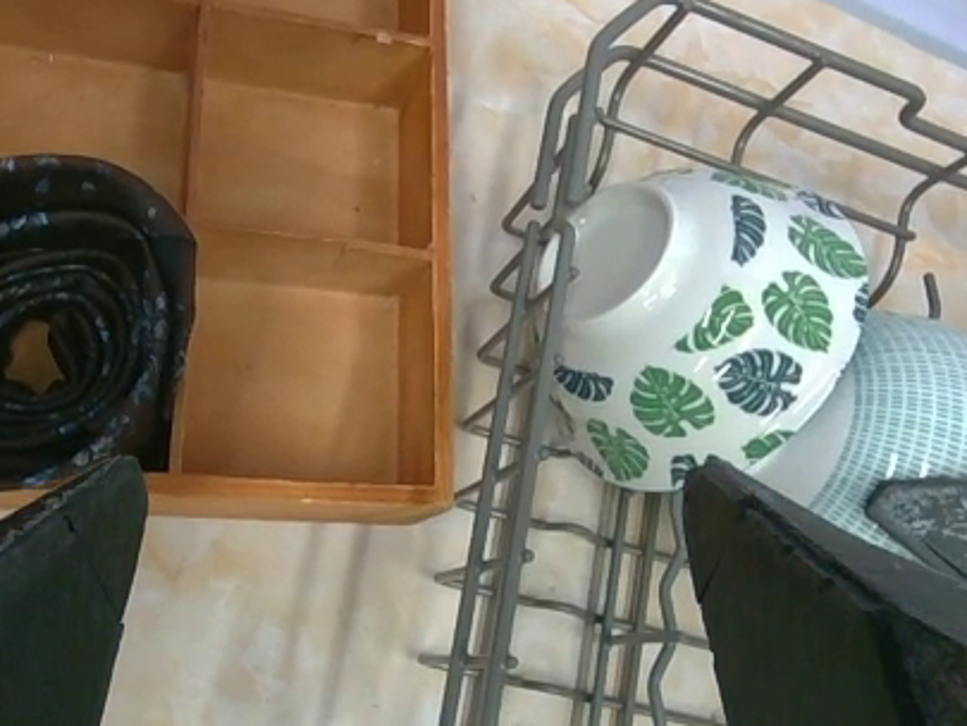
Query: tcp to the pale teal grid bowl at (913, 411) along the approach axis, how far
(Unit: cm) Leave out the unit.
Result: 8.8
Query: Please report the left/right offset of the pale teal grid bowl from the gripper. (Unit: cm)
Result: 14.9 to the right
